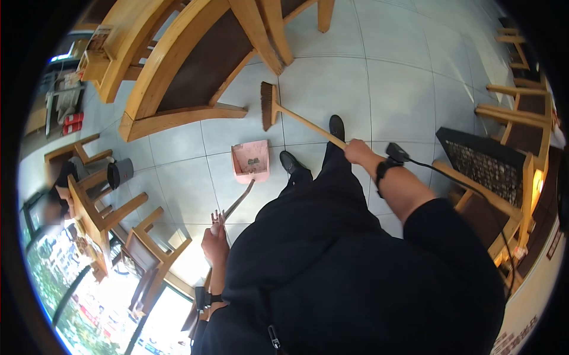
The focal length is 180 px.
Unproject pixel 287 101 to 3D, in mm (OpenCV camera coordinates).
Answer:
(-52, -580, 1075)

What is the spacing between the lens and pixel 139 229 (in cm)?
112.4

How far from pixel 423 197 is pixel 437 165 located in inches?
56.30

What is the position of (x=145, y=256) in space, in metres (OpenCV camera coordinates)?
(-1.423, 0.618, 1.204)

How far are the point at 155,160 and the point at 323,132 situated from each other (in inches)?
59.02

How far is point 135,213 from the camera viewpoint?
1.462 metres

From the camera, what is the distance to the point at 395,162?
1.203 ft

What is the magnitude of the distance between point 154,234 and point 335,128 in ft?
7.485

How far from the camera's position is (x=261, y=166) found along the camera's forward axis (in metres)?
1.221

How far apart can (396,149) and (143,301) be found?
5.784 ft

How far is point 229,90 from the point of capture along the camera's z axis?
104.4 cm

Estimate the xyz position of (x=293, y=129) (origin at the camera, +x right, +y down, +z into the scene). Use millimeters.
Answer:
(-11, -414, 1179)

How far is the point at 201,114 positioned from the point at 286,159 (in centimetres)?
71.2

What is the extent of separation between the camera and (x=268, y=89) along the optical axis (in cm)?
104.8

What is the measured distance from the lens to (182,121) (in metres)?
0.465

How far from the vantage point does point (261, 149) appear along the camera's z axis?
1.174 m

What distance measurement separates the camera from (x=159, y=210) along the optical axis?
4.772 ft
